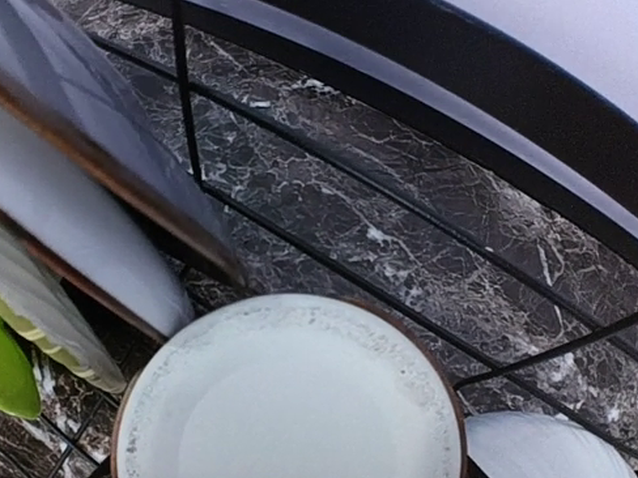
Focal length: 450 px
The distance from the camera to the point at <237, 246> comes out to 0.203 meters.
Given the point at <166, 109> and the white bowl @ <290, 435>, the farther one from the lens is the point at <166, 109>.
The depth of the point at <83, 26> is 0.247 meters.
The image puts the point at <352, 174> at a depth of 0.222 meters.
